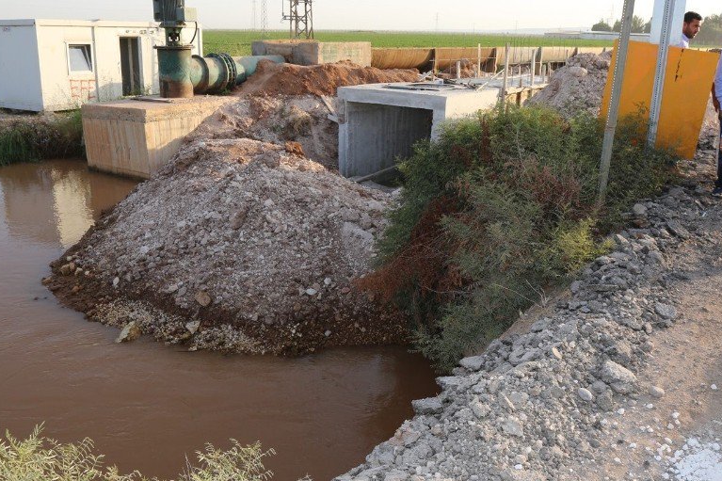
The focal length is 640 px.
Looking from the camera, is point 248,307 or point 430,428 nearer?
point 430,428

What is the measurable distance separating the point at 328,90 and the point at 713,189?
12.8 meters

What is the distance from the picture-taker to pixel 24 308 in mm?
8879

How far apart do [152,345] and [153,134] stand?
24.2ft

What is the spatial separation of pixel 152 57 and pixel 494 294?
16.8m

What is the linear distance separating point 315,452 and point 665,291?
341 cm

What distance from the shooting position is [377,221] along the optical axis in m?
9.34

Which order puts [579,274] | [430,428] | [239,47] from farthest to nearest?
[239,47] → [579,274] → [430,428]

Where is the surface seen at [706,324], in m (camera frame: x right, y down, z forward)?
(2.41, 0.58, 4.35)

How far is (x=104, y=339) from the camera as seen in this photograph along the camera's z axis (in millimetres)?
8093

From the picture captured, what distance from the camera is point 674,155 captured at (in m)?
6.51

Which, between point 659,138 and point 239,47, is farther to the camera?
point 239,47

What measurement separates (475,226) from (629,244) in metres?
1.49

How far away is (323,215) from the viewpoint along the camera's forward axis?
9.34 metres

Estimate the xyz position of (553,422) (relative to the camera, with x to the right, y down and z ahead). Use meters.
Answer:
(1.11, 1.04, 3.63)

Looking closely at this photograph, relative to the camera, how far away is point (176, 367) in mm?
7452

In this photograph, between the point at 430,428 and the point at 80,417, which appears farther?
the point at 80,417

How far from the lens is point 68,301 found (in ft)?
29.6

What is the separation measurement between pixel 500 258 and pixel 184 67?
12377mm

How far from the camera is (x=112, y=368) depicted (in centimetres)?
746

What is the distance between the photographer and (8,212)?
42.6 feet

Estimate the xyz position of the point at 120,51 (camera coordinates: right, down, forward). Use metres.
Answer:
(-7.07, -5.59, 18.95)

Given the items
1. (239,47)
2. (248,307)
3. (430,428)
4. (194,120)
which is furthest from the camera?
(239,47)
